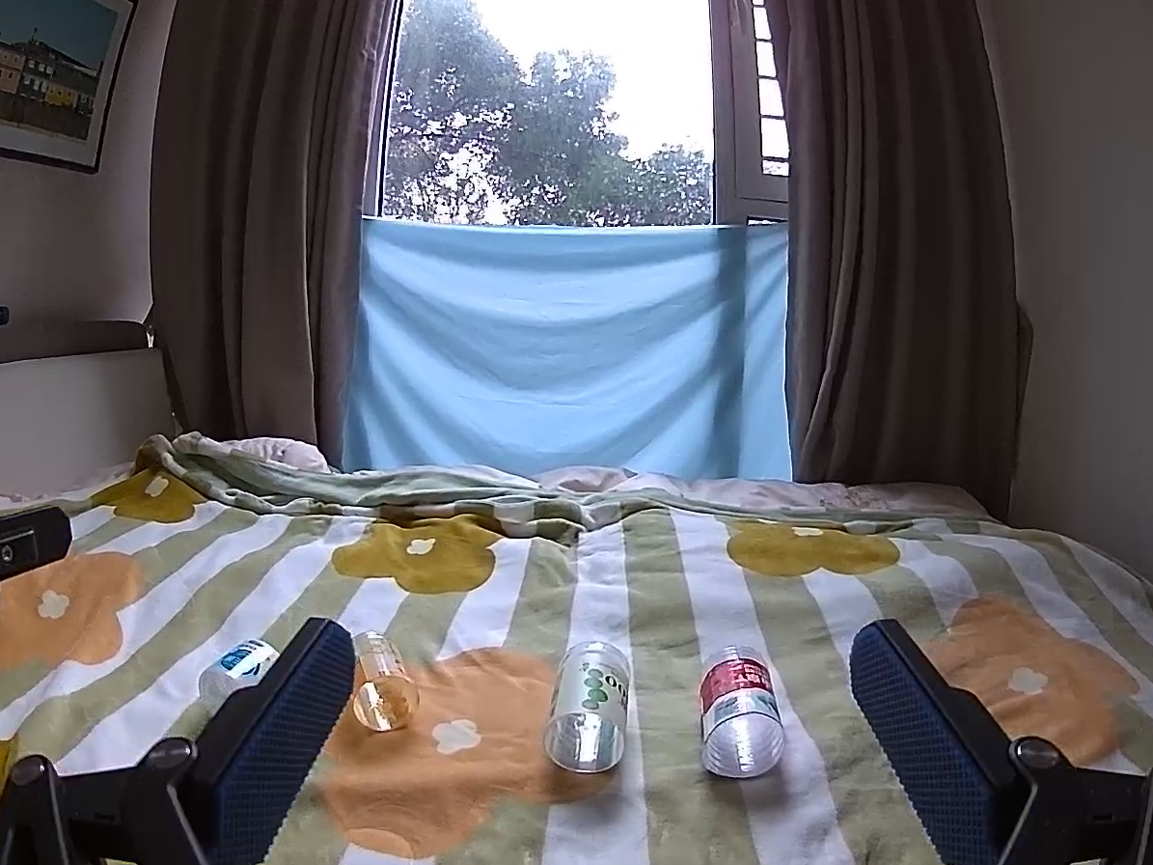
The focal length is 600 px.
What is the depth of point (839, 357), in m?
1.17
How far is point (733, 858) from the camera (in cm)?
31.4
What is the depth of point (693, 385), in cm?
139.1
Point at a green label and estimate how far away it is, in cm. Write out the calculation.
Position in the image: (594, 685)
Edges: (559, 681), (629, 694)
Span in the image = √((629 - 559)² + (694 - 681)²) = 71 px
Real span ≈ 5.6 cm
Depth = focal length · real span / span in the image = 600 · 5.6 / 71 = 47.3 cm
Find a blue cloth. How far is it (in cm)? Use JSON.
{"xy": [569, 349], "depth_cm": 137.3}
